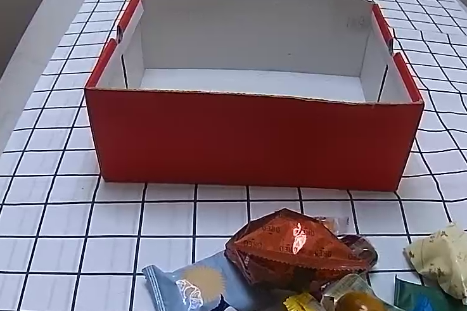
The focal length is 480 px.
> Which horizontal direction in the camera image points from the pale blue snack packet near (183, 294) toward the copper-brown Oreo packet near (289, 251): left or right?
right
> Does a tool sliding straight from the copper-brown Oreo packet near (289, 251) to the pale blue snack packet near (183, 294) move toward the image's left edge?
yes
